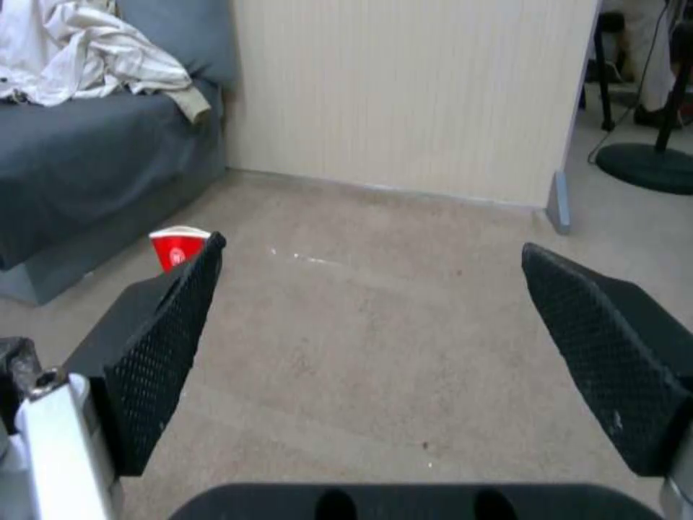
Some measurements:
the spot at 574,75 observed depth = 1.05m.
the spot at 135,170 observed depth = 0.94m.
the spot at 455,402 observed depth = 0.63m.
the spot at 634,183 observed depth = 1.39m.
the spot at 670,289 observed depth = 0.89m.
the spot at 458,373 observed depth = 0.68m.
